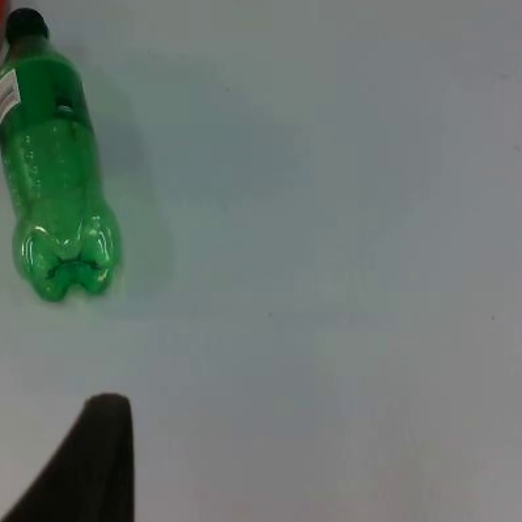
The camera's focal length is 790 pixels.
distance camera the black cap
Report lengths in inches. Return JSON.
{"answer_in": 22.8}

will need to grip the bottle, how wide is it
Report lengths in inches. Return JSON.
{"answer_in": 2.3}

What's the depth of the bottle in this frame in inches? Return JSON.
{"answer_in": 17.6}

